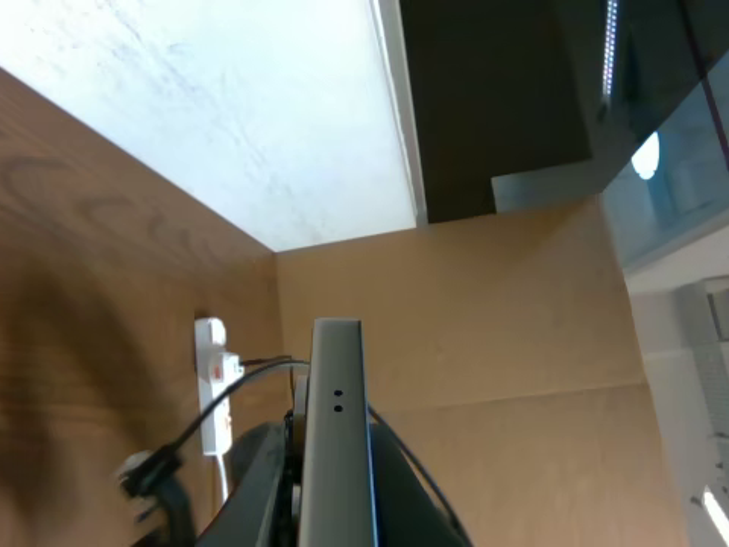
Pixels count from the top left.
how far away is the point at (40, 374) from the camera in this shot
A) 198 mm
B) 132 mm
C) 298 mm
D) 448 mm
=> D
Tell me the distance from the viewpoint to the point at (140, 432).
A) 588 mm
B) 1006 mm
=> A
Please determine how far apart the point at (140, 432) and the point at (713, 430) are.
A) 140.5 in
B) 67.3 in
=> A
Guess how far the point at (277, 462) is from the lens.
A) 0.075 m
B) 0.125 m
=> A
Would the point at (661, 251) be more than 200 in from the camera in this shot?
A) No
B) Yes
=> A
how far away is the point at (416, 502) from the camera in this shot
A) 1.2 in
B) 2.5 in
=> B
